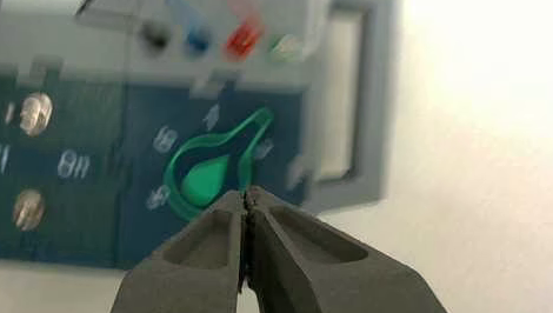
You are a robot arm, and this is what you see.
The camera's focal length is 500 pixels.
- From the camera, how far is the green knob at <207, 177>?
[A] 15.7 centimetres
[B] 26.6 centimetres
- B
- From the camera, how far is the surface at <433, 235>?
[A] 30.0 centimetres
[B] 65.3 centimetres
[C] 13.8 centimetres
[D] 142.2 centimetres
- A
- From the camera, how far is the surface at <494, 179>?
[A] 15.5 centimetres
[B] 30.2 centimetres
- B
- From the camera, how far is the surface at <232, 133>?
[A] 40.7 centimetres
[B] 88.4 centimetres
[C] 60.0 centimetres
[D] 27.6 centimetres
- D
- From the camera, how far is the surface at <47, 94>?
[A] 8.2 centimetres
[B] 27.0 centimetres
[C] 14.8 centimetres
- B
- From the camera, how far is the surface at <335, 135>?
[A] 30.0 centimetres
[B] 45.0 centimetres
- A
